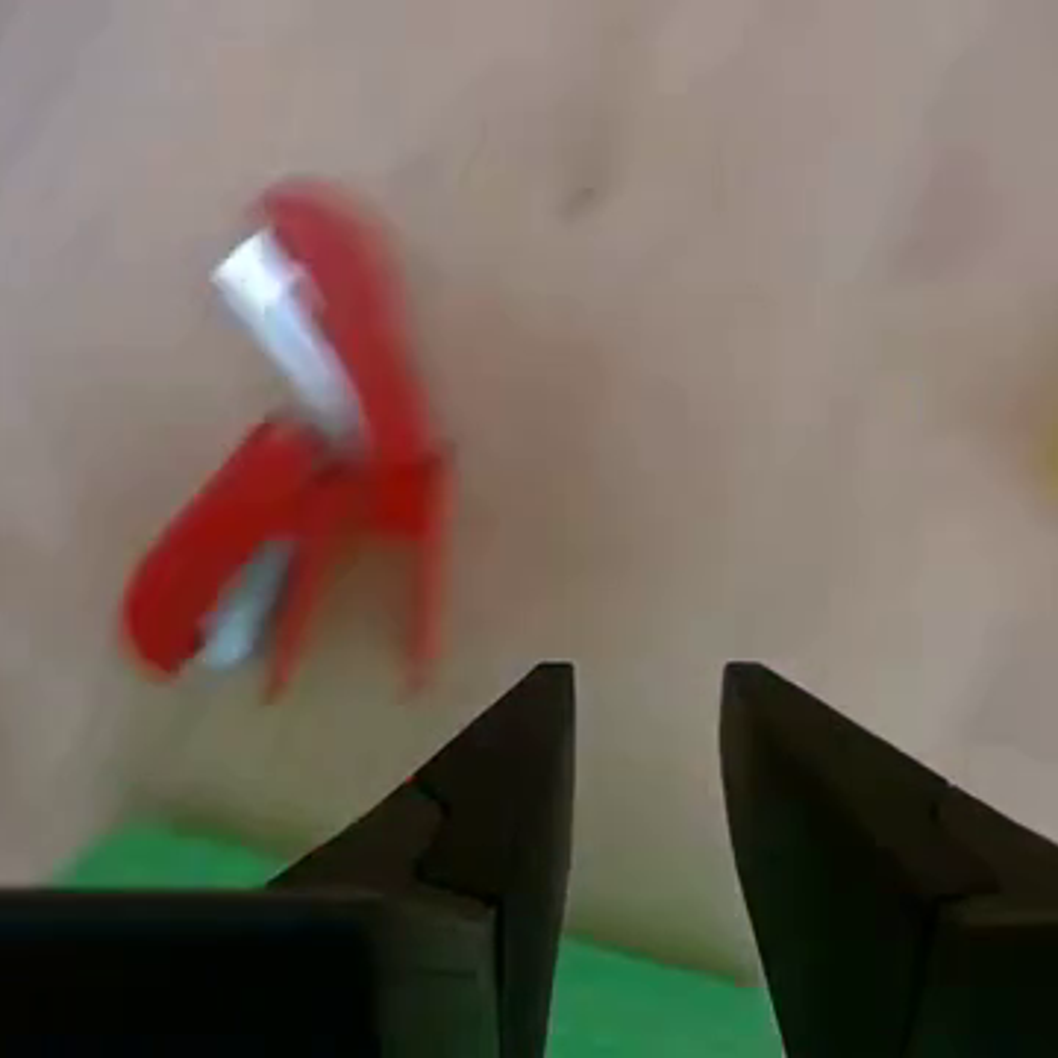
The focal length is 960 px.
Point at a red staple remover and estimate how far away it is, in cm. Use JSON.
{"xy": [304, 442], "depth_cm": 14.7}
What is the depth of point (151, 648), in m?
0.150
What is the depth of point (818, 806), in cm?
7.5
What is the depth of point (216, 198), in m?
0.137
